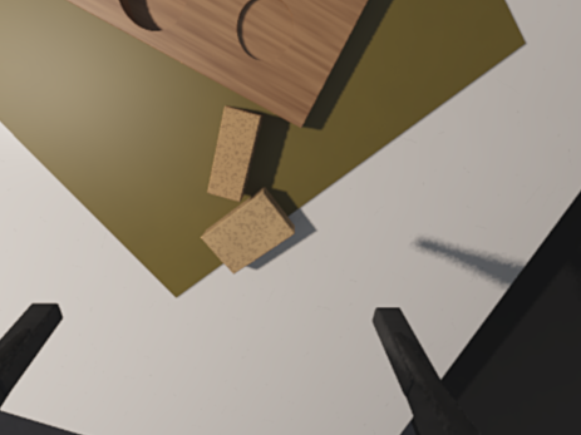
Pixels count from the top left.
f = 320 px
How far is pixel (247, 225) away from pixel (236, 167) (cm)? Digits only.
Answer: 5.0
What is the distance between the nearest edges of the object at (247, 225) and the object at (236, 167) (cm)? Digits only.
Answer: 0.5
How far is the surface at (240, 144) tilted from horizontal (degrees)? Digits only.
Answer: 0
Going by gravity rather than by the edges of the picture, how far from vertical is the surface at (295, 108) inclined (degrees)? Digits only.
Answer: 90
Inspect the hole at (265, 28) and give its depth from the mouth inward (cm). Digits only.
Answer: 0.4
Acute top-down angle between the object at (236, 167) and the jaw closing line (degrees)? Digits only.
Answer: 77
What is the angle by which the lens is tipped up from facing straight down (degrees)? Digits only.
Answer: 18
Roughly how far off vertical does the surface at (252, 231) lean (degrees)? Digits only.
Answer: 90
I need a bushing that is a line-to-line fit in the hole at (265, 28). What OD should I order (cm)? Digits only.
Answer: 4.0
